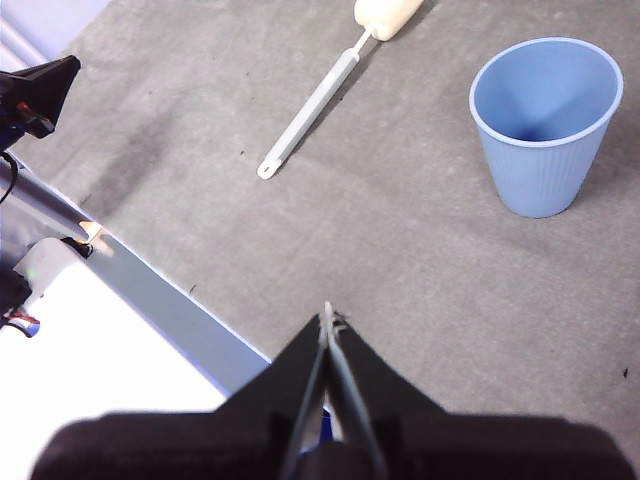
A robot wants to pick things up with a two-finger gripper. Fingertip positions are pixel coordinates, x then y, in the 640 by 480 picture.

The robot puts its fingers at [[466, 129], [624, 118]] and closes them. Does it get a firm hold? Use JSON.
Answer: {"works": true}

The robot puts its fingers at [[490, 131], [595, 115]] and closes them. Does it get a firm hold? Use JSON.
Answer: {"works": false, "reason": "too_narrow"}

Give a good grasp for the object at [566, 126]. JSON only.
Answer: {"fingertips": [[467, 125], [624, 119]]}

